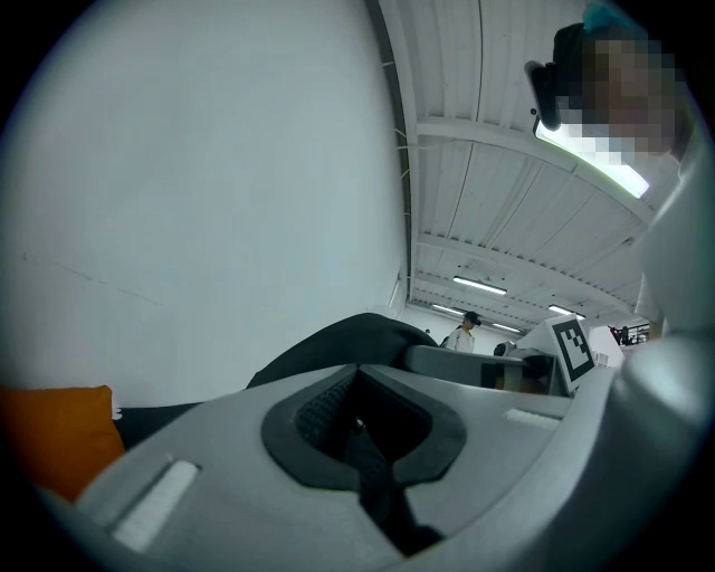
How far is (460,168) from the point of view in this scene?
1.42 metres

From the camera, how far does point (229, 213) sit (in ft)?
1.18

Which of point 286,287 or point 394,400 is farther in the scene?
point 286,287

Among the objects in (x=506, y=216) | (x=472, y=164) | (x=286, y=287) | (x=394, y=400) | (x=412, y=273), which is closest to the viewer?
(x=394, y=400)

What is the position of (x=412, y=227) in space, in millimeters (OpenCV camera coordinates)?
(858, -872, 2457)

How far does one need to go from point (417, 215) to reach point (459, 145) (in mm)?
1058

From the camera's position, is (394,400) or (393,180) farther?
(393,180)

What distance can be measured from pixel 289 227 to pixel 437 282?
4289mm

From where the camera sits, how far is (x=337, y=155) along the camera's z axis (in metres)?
0.69

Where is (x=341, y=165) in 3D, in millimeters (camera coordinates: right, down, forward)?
(-79, -588, 738)

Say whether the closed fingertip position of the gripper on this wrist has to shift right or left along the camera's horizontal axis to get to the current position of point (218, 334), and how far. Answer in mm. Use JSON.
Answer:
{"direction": "left", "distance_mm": 416}

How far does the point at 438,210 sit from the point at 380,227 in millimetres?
1276

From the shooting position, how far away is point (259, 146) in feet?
1.18

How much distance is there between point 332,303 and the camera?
1.03 meters

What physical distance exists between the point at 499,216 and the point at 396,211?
1.41 meters

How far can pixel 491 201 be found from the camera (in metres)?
1.61

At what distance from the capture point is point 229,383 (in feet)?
1.48

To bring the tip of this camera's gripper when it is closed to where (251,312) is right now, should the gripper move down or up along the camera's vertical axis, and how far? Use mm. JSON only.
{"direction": "down", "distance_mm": 43}

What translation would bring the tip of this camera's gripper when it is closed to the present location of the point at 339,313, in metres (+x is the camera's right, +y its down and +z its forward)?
(-0.135, 0.155, 1.056)

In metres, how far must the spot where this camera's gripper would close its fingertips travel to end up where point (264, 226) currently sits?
0.53

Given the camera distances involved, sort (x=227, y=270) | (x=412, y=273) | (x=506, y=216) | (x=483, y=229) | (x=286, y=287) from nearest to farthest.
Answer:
(x=227, y=270), (x=286, y=287), (x=506, y=216), (x=483, y=229), (x=412, y=273)

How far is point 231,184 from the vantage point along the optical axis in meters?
0.34

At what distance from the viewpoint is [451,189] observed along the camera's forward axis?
1737 mm

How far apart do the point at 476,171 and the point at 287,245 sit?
6.579 feet

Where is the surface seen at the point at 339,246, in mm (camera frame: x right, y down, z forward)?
(-103, -213, 937)

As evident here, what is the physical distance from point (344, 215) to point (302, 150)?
0.43 m

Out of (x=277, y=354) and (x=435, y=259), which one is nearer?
(x=277, y=354)
